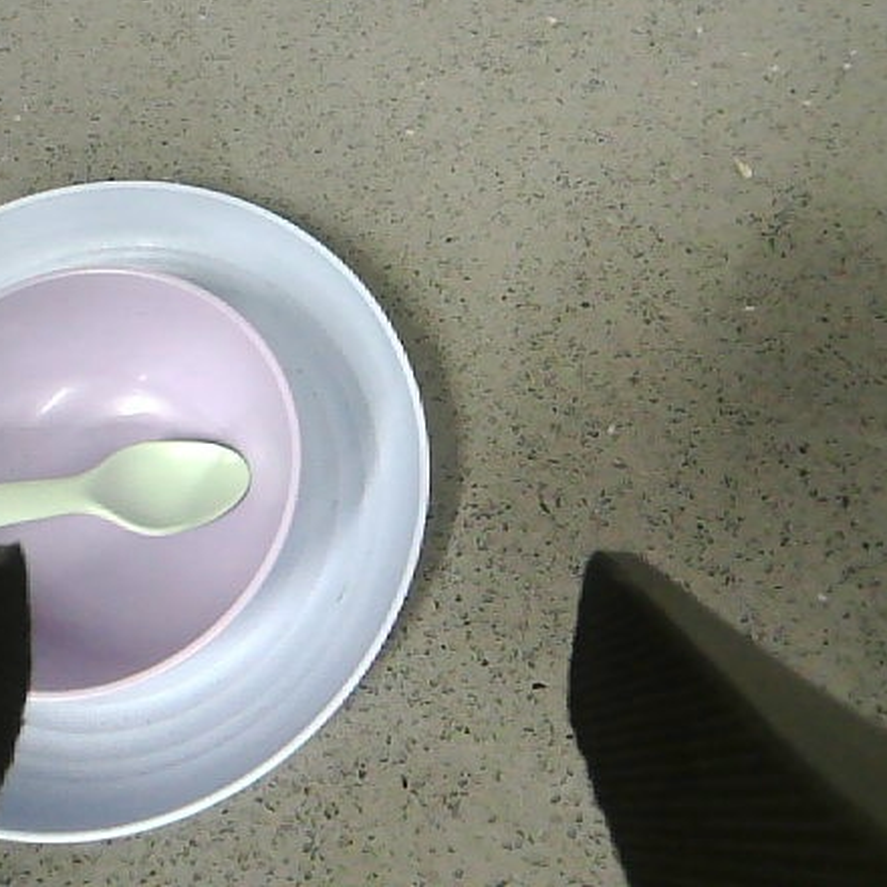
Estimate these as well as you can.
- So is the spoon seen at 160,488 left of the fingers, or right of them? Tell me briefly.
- To center on the spoon seen at 160,488, the arm must translate left.
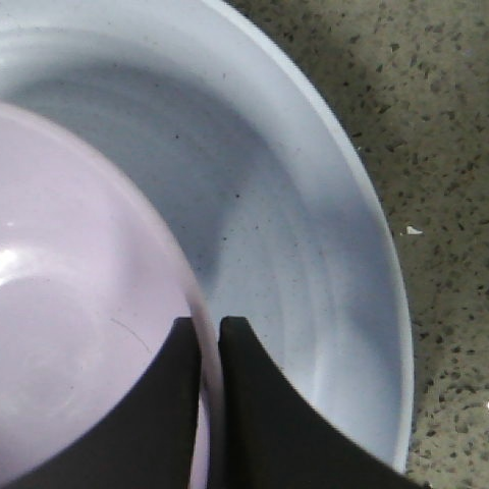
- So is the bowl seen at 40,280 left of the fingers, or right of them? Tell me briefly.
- To center on the bowl seen at 40,280, the arm must translate left.
